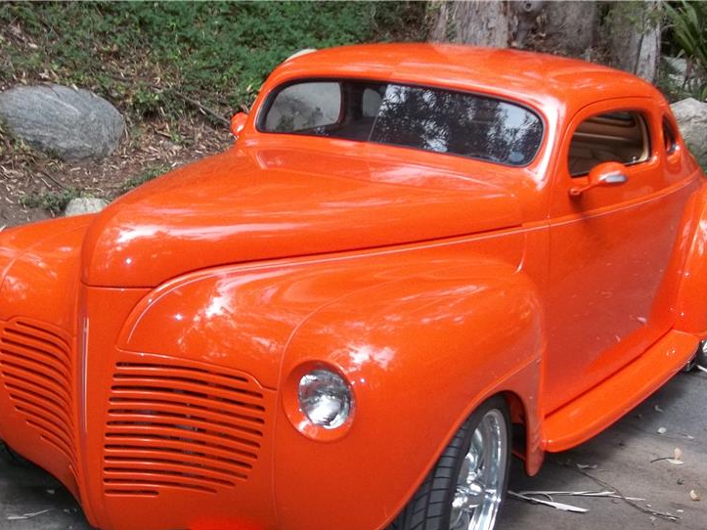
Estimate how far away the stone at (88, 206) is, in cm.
783.2
